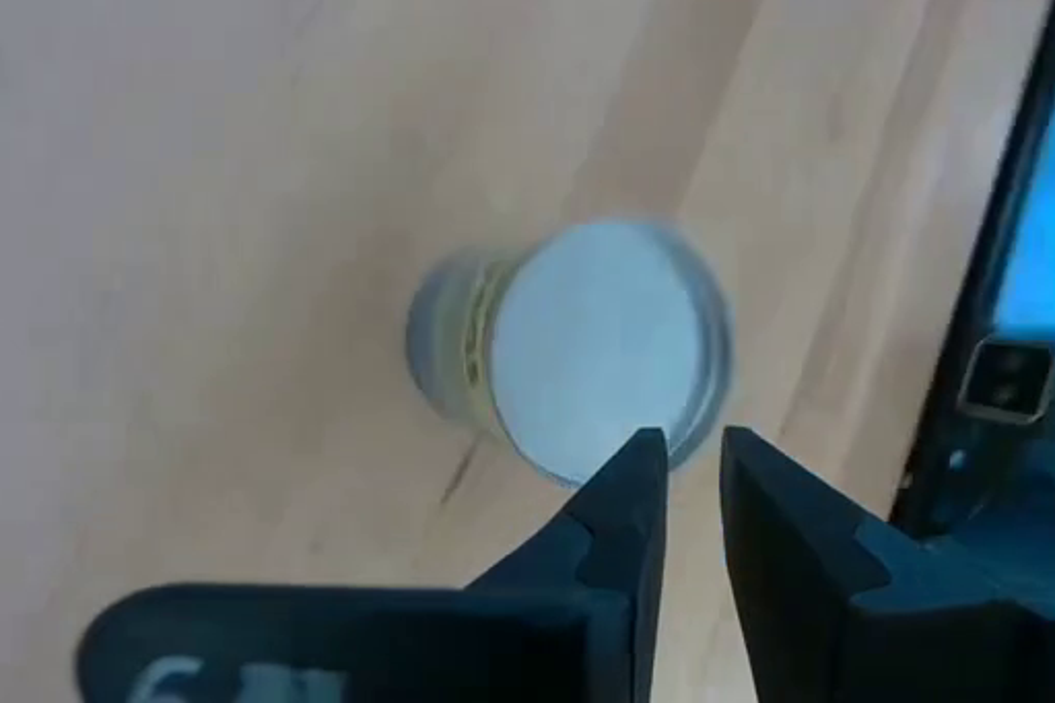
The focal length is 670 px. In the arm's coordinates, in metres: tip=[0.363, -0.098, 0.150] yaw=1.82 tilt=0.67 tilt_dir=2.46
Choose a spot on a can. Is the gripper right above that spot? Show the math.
Can: at (567, 332)
Where the gripper would land: (541, 426)
Offset right in the picture: about 0.006 m
Offset up in the picture: about 0.022 m
Picture right, in the arm's axes = (cos(yaw), sin(yaw)) = (cos(1.82), sin(1.82)) = (-0.247, 0.969)
Picture up, in the arm's axes = (-sin(yaw), cos(yaw)) = (-0.969, -0.247)
Move = offset right * picture right + offset up * picture up = 0.006 * (-0.247, 0.969) + 0.022 * (-0.969, -0.247) = (-0.023, 0.000) m
New position = tip + move = (0.363, -0.098) + (-0.023, 0.000) = (0.340, -0.098) m
Length of the move = sqrt((-0.023)^2 + 0.000^2) = 0.023 m
Lined up (within 0.02 m)? 0.023 >= 0.02, so no
